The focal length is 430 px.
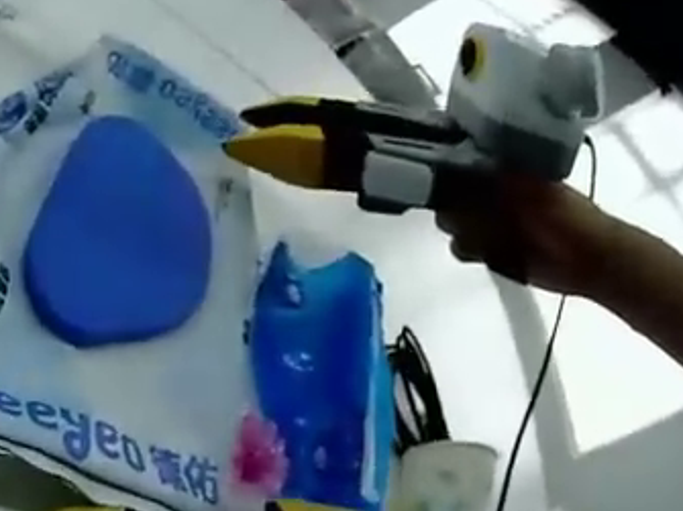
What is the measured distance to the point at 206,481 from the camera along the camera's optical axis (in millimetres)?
121

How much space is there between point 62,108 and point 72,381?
0.114 metres

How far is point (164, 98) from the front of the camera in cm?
19.9

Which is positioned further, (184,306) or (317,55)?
(317,55)

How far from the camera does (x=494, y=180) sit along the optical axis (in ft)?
0.709

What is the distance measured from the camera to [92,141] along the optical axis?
15.0cm

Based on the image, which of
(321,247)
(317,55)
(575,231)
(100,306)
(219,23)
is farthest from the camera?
(317,55)

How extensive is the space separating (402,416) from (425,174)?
0.588ft

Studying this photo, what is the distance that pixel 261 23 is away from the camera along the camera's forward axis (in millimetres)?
514

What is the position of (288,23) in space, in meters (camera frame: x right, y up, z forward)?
(-0.064, 0.390, 0.651)

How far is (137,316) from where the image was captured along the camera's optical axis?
13.0cm

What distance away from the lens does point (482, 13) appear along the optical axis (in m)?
3.729

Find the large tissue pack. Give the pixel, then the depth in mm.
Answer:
(96, 302), 119 mm

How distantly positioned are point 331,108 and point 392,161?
56 millimetres

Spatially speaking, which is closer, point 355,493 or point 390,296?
point 355,493

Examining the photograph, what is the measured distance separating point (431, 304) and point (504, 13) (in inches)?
166.33

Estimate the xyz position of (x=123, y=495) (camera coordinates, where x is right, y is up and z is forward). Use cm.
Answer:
(-5.6, -6.5, 9.3)

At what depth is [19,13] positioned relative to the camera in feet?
0.518

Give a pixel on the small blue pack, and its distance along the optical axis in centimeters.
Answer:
[319,393], 17.6 centimeters
